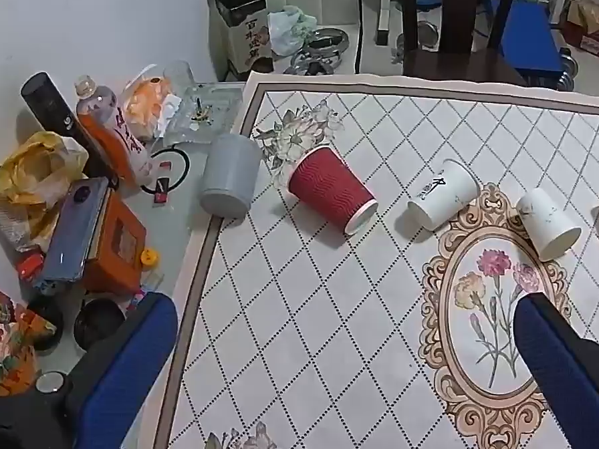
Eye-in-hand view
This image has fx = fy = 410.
Operator: Does the grey cup near (228,175) span more than 50 mm in width? (yes/no)
Robot: yes
Operator: Which direction, right or left, gets the grey cup near (228,175) over to the red ribbed cup near (330,190)?
Robot: right
Operator: Can you confirm whether the red ribbed cup near (330,190) is wider than 60 mm? (yes/no)
Robot: yes
